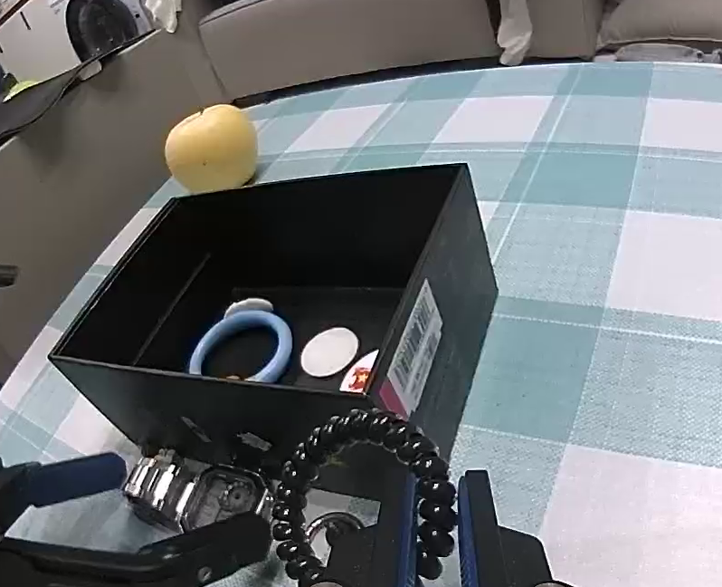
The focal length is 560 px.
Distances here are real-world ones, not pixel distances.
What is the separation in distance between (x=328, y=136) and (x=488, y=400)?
31.6 cm

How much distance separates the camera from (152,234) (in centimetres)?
28.5

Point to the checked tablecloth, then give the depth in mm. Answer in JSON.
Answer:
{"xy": [693, 276], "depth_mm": 228}

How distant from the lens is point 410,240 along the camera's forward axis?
0.259m

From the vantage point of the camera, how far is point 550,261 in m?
0.268

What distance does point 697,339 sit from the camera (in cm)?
20.4

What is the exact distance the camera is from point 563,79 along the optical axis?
0.418 metres

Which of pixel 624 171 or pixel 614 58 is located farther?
pixel 614 58

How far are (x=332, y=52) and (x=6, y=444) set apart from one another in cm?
141.3

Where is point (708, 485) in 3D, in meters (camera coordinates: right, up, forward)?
(0.121, -0.066, 0.159)

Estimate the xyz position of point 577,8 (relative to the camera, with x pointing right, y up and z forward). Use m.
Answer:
(0.488, 0.694, 1.136)

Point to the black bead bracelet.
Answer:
(367,485)

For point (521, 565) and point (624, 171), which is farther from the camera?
point (624, 171)

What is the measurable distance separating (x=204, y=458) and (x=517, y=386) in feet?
0.480

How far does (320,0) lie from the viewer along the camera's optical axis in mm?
1364

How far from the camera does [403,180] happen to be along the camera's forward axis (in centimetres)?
23.6

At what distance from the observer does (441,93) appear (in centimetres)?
46.2

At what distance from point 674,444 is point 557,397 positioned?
52 mm

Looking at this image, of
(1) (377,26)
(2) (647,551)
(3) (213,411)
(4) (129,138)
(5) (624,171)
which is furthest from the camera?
(1) (377,26)
